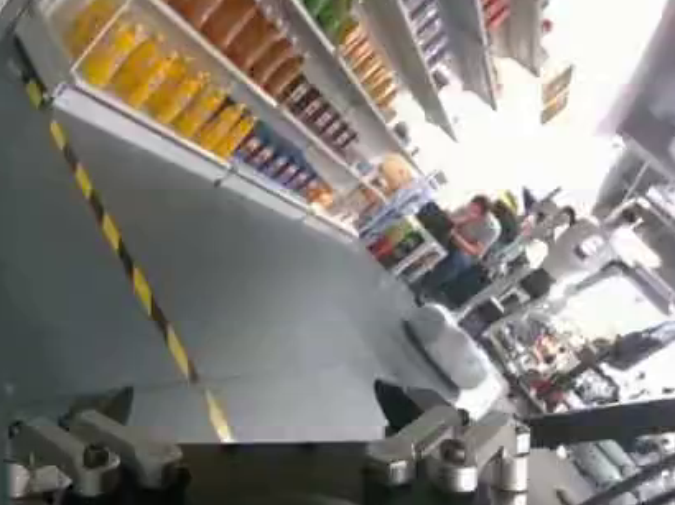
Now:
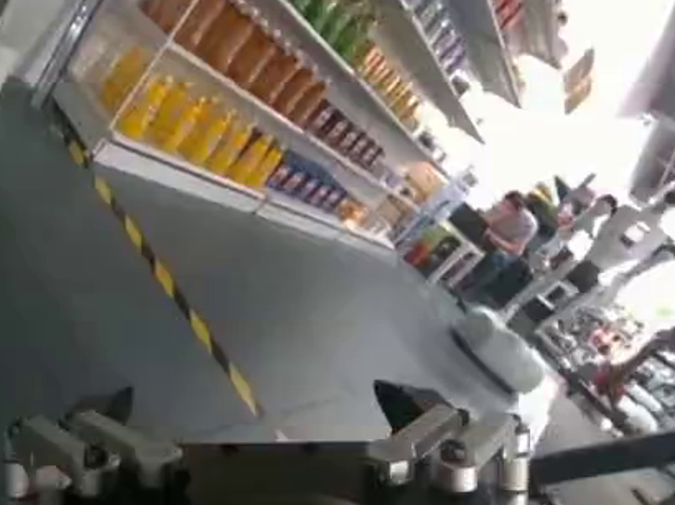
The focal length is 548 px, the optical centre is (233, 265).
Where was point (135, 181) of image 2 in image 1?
[94, 131]
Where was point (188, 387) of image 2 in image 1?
[119, 344]
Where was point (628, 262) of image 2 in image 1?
[579, 273]
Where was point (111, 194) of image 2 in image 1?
[65, 140]
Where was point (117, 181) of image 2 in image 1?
[74, 128]
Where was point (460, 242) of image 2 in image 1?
[424, 239]
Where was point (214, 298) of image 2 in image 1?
[163, 260]
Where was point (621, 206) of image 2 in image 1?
[579, 219]
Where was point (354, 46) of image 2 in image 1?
[337, 23]
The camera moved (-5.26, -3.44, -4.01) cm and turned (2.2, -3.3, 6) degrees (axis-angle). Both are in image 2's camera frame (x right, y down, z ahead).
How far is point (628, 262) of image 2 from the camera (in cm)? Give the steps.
Match in image 1: (579, 273)
Lens distortion: small
Corrected for the turn = (579, 273) rotated by (-2.2, 3.3, -6) degrees = (625, 255)
Parallax in y = 255 - 262 = -7 px, too small to triangulate
Depth by eye ≈ 305.3 cm
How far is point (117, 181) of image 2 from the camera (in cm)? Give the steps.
Match in image 1: (74, 128)
Lens distortion: small
Corrected for the turn = (74, 128) rotated by (-2.2, 3.3, -6) degrees = (97, 167)
Parallax in x = 97 - 117 = -20 px
Pixels from centre = 97 - 233 = -136 px
Depth = (focal length · move right - pixels from centre · move ahead) / parallax = (548 · (-5.26) - (-136) · (-4.01)) / (-20) = (-2882.48 - 545.36) / (-20) = -3427.84 / (-20) = 171.4 cm
